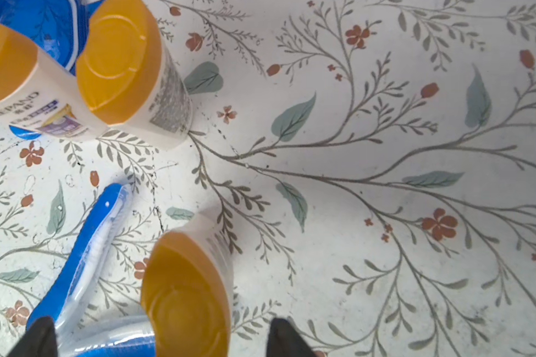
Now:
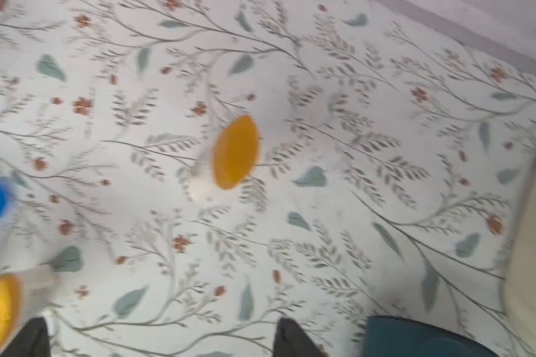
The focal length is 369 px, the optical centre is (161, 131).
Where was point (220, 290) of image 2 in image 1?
[430, 89]
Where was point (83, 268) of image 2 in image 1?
[225, 87]
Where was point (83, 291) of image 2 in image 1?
[229, 113]
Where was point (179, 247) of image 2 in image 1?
[356, 41]
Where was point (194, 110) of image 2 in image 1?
out of view
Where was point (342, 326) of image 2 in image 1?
out of view
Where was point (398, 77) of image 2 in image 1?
out of view
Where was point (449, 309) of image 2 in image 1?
out of view
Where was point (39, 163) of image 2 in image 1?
out of view
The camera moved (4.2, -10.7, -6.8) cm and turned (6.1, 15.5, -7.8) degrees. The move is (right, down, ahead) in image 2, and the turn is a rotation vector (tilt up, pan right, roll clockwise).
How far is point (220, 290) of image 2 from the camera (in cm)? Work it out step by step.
Match in image 1: (430, 89)
Lens distortion: small, but non-square pixels can throw off triangulation
Estimated depth ≈ 31.4 cm
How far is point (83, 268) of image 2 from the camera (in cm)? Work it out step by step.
Match in image 1: (225, 87)
Lens distortion: small, but non-square pixels can throw off triangulation
Estimated depth ≈ 30.6 cm
